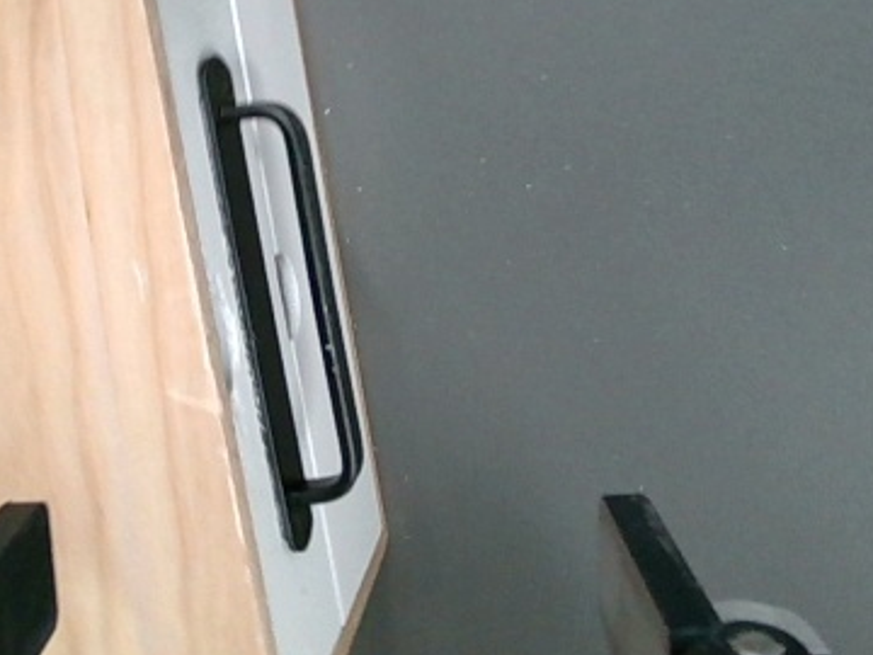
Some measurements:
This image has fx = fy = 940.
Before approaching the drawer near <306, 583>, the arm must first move 2.5 cm left and 12.1 cm down.
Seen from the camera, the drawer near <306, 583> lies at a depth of 40.2 cm.
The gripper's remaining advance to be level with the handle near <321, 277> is 21.2 cm.
